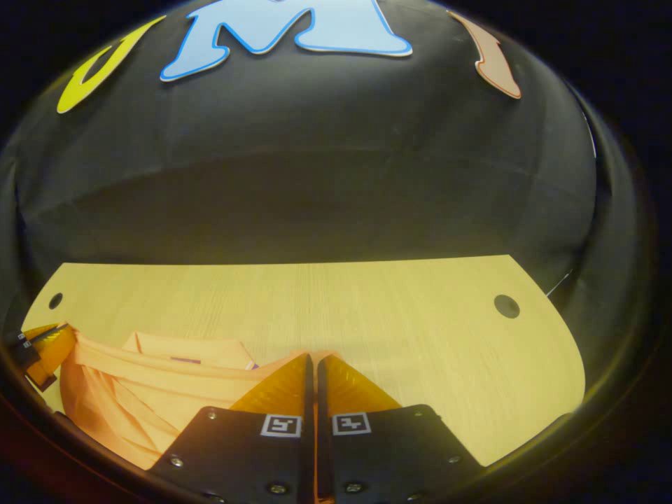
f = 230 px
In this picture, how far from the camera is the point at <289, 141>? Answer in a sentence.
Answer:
The point at <289, 141> sits 24 centimeters from the camera.
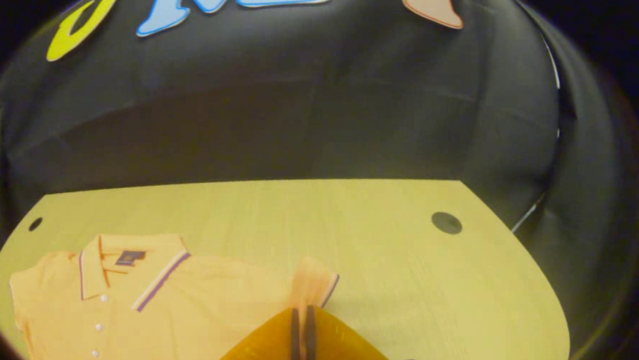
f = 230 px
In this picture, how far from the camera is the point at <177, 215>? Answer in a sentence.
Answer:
The point at <177, 215> sits 28 centimeters from the camera.
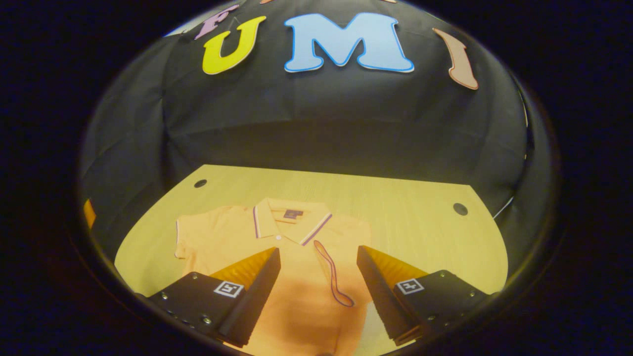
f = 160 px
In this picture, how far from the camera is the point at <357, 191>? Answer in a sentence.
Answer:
The point at <357, 191> sits 40 centimeters from the camera.
